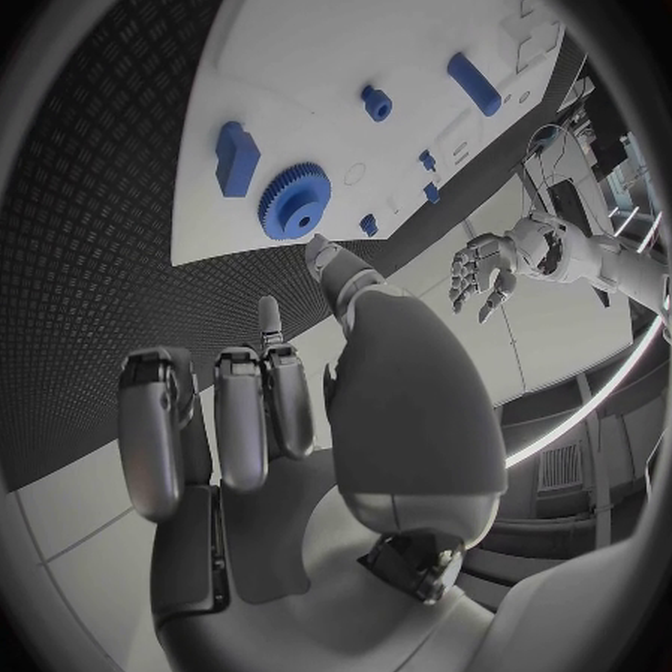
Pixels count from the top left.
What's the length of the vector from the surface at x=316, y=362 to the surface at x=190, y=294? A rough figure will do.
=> 1.34 meters or so.
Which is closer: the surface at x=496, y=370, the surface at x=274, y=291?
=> I'd say the surface at x=274, y=291.
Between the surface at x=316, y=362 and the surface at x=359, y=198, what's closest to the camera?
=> The nearer one is the surface at x=359, y=198.
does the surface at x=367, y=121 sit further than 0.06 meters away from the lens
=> Yep.
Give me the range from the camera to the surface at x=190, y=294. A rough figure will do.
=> It's about 0.17 meters away.
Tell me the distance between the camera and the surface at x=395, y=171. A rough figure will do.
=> I'd estimate 0.20 meters.
